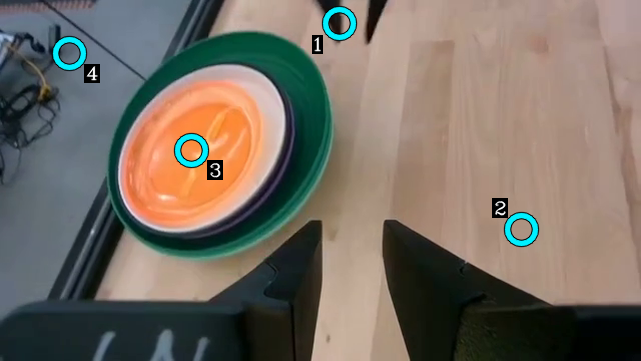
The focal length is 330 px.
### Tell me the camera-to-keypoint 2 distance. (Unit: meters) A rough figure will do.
0.27 meters

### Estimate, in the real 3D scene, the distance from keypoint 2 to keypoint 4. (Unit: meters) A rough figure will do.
2.91 meters

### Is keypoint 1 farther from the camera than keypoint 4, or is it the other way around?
Keypoint 4

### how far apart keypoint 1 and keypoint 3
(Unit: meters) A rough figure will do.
0.19 meters

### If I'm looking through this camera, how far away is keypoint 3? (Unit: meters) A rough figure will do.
0.34 meters

